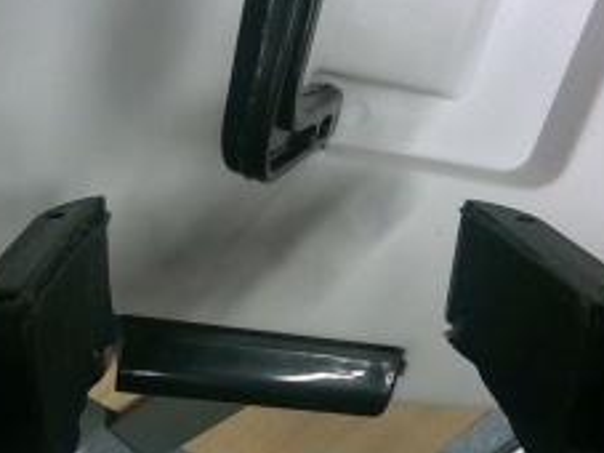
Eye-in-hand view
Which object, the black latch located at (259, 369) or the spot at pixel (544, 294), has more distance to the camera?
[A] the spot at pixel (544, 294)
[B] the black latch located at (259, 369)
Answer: B
